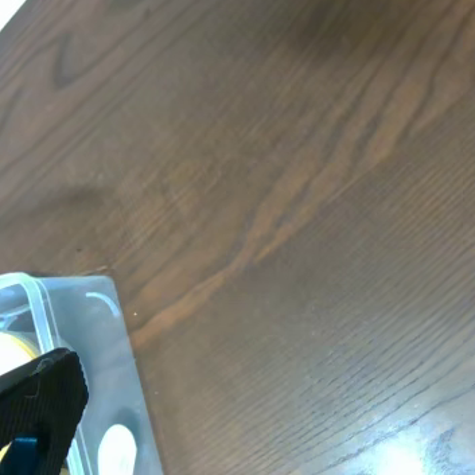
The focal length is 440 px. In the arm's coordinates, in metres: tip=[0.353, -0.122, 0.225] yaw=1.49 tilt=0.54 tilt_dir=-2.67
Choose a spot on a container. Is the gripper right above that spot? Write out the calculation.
Container: at (62, 312)
Where the gripper would land: (384, 286)
Error right in the picture ≈ -0.218 m
Error up in the picture ≈ -0.019 m
Picture right, in the arm's axes = (cos(yaw), sin(yaw)) = (cos(1.49), sin(1.49)) = (0.081, 0.997)
Picture up, in the arm's axes = (-sin(yaw), cos(yaw)) = (-0.997, 0.081)
Move = error right × picture right + error up × picture up = -0.218 × (0.081, 0.997) + (-0.019) × (-0.997, 0.081) = (0.001, -0.219) m
Target = tip + move = (0.353, -0.122) + (0.001, -0.219) = (0.354, -0.341) m
Length of the move = √(0.001² + (-0.219)²) = 0.219 m
Lined up (within 0.02 m)? 0.219 ≥ 0.02, so no
